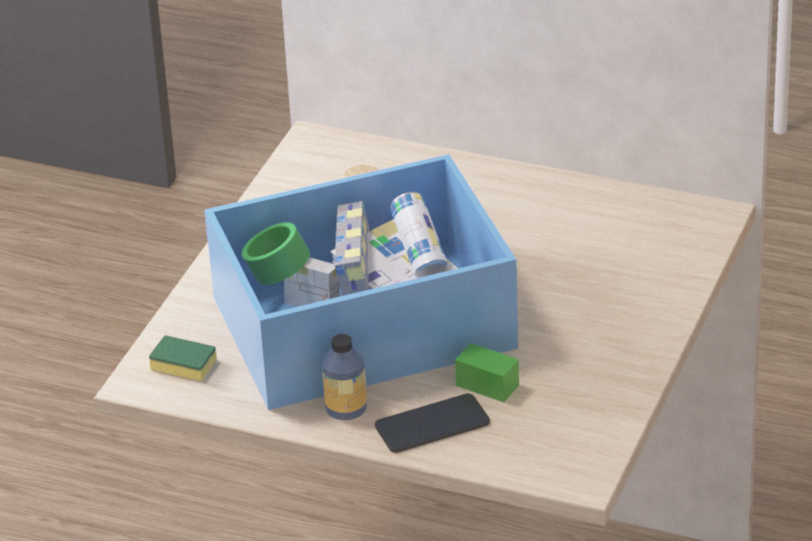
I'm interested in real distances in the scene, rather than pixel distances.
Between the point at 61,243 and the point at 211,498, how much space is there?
0.887 meters

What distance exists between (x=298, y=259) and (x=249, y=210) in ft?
0.382

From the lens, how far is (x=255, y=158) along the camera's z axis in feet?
20.404

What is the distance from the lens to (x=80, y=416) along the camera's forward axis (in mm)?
5548

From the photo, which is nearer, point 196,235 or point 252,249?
point 252,249

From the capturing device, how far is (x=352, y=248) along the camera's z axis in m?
4.413

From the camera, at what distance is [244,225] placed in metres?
4.511

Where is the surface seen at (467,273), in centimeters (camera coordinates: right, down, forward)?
(9.1, 0.4, 433.2)

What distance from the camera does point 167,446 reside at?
546.5 centimetres

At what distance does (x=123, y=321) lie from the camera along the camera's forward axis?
18.962 feet

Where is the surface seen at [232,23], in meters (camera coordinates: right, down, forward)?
(-0.398, -0.566, 6.662)

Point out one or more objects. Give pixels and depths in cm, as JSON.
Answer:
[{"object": "phone", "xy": [431, 423], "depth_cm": 430.3}]

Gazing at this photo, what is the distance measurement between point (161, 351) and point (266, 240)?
244 millimetres

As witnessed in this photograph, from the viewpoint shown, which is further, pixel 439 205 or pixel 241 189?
pixel 241 189

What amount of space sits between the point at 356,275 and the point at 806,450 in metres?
1.321

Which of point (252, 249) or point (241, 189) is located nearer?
point (252, 249)

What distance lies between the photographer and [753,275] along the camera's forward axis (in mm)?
4810

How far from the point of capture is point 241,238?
4524 millimetres
